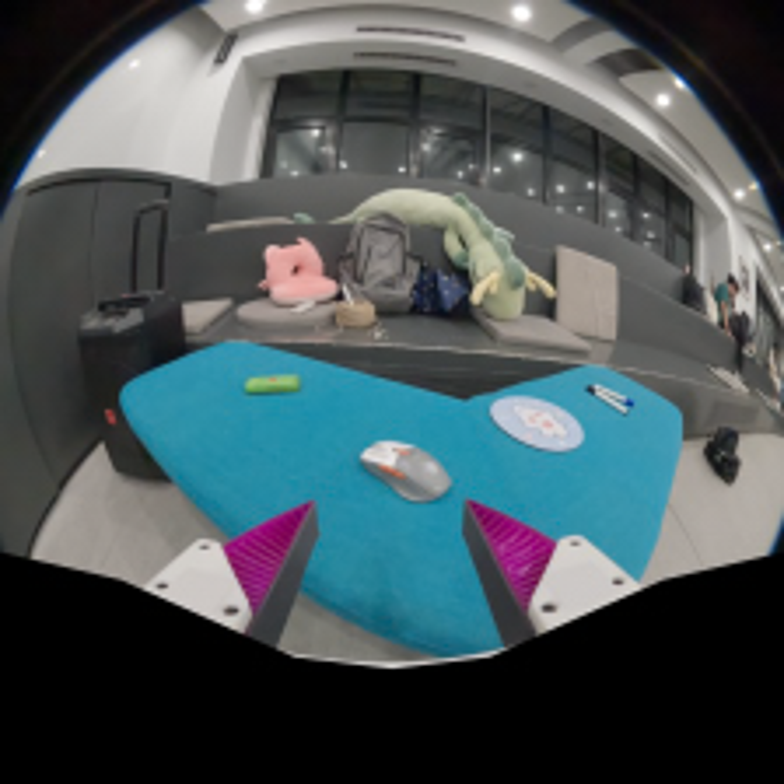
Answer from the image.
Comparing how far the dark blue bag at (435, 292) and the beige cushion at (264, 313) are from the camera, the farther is the dark blue bag.
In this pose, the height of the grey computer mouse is 1.4 in.
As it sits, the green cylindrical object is 0.9 in tall.
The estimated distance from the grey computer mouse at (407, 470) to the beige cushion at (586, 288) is 60.9 in.
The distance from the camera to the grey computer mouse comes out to 14.5 in.
